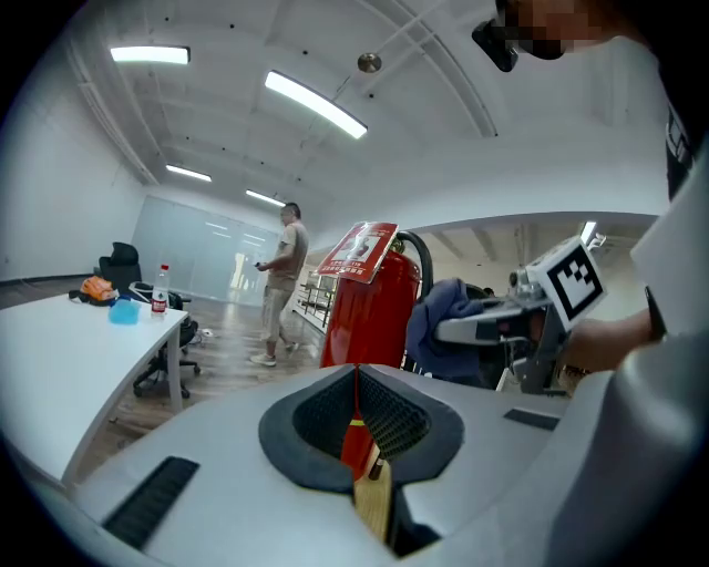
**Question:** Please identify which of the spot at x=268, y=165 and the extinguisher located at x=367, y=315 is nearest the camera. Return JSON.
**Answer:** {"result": "extinguisher located at x=367, y=315"}

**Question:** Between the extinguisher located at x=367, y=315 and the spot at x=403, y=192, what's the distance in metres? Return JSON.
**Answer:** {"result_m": 3.08}

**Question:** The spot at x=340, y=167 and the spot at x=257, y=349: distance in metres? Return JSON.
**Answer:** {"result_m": 3.99}

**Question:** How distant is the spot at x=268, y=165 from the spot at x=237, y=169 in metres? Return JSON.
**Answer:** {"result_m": 0.95}

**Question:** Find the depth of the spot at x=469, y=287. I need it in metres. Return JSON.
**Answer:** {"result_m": 0.56}

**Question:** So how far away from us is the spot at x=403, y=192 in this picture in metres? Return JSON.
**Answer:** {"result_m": 2.68}

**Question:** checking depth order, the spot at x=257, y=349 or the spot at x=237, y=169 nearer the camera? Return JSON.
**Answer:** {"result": "spot at x=257, y=349"}

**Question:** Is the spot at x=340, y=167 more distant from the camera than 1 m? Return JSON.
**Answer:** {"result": true}

